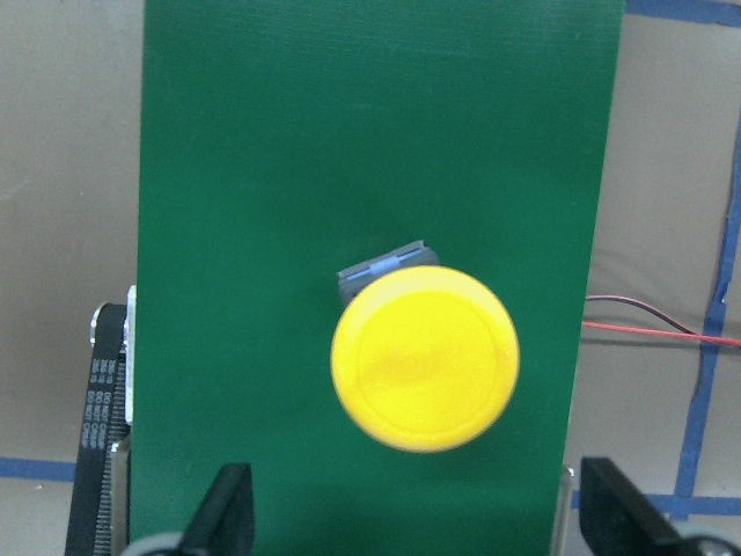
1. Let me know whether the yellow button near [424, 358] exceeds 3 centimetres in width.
yes
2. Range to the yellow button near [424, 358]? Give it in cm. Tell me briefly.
13.9 centimetres, roughly.
